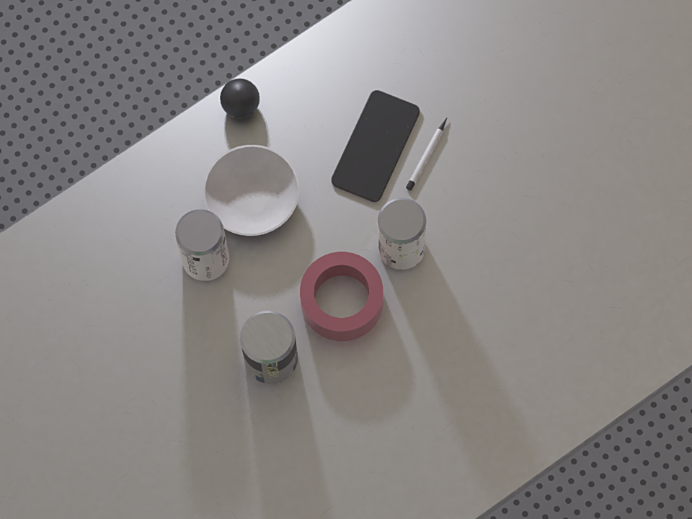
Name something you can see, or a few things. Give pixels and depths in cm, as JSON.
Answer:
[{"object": "can", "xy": [401, 233], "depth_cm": 345.0}]

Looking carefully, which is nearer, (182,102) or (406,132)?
(406,132)

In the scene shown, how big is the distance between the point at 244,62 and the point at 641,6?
112.3 centimetres

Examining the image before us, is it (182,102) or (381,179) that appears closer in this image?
(381,179)

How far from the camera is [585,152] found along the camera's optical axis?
11.847 feet

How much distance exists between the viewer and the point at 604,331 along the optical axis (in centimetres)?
352.9

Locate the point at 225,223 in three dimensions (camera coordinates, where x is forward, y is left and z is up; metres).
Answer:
(3.565, 0.167, 0.050)

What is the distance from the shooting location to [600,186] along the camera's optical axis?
11.794 feet

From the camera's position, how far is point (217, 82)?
461.2 cm

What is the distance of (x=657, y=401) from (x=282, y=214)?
109.1cm

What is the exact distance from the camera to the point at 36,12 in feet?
15.29

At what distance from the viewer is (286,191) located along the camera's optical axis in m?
3.59

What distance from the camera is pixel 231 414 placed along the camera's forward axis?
11.490 ft

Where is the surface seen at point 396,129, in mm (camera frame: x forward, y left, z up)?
(3618, -72, 184)

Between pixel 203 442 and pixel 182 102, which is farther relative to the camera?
pixel 182 102

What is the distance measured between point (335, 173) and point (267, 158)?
3.84 inches

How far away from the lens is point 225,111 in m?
3.61

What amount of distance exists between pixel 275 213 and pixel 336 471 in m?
0.38
